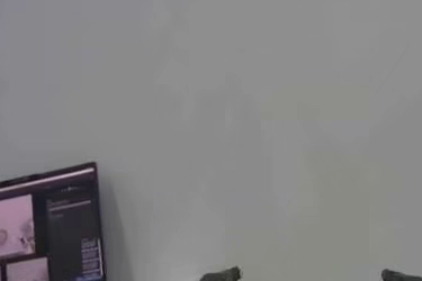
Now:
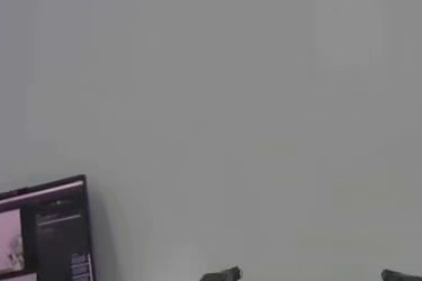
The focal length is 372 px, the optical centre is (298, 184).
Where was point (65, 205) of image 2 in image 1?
[76, 191]
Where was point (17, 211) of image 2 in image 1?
[28, 197]
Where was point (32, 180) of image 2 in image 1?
[43, 166]
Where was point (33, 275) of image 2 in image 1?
[44, 259]
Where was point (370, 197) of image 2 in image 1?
[375, 188]
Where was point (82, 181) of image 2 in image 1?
[93, 168]
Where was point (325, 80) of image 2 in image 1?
[333, 72]
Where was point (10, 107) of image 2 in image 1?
[23, 94]
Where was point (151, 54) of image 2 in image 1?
[162, 44]
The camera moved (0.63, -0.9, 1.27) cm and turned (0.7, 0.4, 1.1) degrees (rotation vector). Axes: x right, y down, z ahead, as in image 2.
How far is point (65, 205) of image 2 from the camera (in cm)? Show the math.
Same point in image 1: (76, 191)
Lens distortion: small
With the camera's turn undone = (76, 191) rotated by (-0.7, -0.4, -1.1) degrees = (73, 200)
Disparity in x = 73 - 65 = 8 px, too small to triangulate
Depth by eye ~ 67.4 cm
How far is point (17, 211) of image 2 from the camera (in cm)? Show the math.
Same point in image 1: (28, 197)
Lens distortion: too large to triangulate
Depth by eye ~ 69.0 cm
